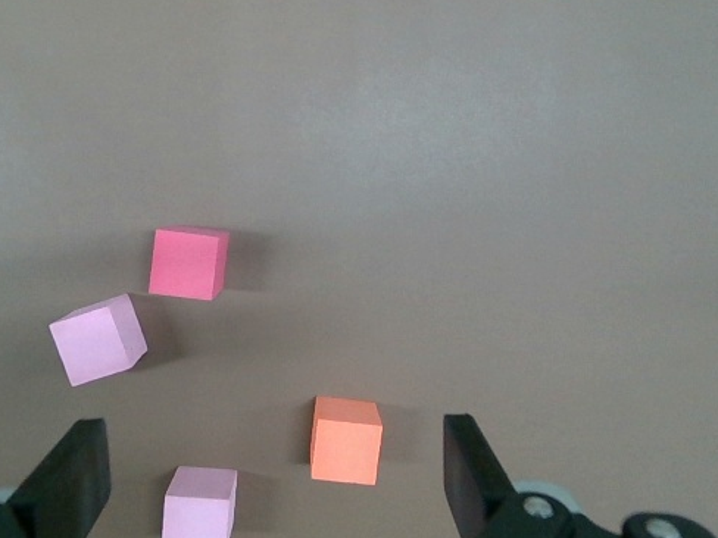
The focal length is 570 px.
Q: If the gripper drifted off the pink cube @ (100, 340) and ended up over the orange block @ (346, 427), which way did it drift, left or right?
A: right
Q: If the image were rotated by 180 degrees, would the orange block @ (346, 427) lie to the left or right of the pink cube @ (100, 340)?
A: left
